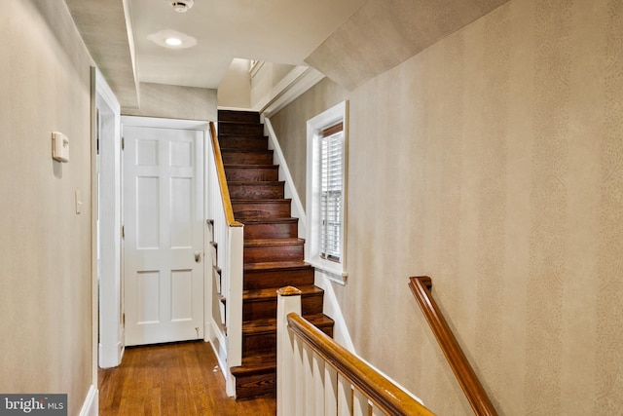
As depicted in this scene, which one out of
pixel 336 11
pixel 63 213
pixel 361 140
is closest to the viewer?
pixel 63 213

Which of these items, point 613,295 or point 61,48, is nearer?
point 613,295

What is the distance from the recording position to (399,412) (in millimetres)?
1018

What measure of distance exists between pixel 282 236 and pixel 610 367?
122 inches

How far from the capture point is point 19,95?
4.11 ft

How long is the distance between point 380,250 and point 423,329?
61cm

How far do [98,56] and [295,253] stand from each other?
2.28 meters

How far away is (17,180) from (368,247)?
2057 millimetres

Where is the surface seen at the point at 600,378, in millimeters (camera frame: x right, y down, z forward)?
(912, 538, 1320)

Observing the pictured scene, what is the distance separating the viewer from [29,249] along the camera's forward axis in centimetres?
135

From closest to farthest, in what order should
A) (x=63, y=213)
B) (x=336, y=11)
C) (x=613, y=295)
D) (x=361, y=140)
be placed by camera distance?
(x=613, y=295) < (x=63, y=213) < (x=336, y=11) < (x=361, y=140)

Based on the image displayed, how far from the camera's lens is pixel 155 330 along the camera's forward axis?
13.5 feet

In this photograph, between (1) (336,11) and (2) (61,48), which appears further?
(1) (336,11)

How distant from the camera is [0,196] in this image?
3.62 ft

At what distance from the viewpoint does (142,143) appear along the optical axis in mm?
4055

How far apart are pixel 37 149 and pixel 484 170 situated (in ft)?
5.68

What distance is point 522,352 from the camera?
1.62 meters

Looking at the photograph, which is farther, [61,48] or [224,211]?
[224,211]

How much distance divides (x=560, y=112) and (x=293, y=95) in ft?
9.68

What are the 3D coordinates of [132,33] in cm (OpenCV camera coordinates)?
(-108, -106, 254)

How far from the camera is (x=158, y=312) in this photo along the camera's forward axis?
4.14 m

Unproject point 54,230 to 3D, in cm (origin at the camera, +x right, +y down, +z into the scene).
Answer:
(-103, 9, 167)

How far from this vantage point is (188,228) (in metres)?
4.21
